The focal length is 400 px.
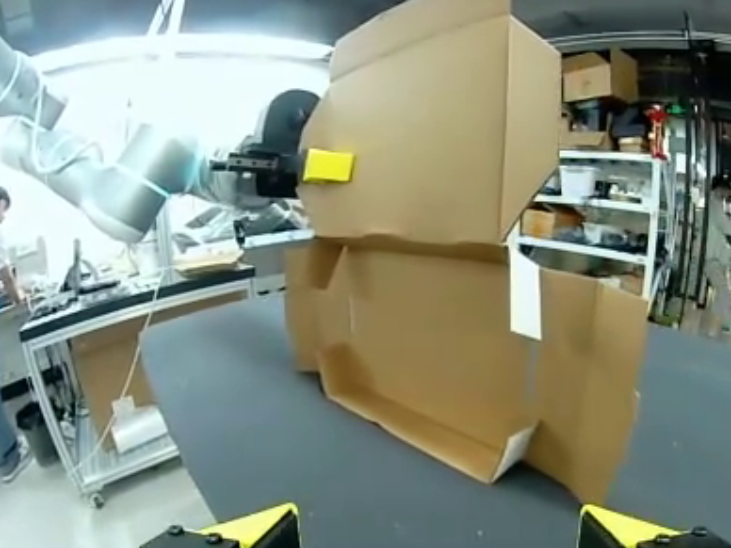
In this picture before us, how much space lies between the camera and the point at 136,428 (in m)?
1.351

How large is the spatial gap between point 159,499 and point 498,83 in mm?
1611

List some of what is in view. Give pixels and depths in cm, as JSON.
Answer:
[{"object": "box", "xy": [434, 240], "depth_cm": 23.6}, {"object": "small white label", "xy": [522, 296], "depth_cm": 20.2}]

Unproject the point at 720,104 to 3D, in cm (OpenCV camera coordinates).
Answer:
(351.2, -214.0, 267.9)

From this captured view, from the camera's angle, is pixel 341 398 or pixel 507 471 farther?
pixel 341 398

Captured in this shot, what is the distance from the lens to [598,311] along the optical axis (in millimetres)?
183

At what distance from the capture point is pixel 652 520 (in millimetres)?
158

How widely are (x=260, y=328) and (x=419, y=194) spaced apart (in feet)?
1.434

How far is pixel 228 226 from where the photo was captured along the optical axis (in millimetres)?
3004

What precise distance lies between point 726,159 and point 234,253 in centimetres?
523.1

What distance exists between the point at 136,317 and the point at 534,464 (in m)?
1.501

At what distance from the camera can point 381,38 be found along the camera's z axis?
272mm

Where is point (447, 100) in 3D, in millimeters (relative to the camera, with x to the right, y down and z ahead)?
(44, -106, 220)

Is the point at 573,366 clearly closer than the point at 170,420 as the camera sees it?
Yes

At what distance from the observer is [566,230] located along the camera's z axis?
2783 millimetres

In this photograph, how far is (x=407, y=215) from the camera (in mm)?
253

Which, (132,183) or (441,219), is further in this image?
(132,183)

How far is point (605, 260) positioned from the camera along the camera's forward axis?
8.988 ft
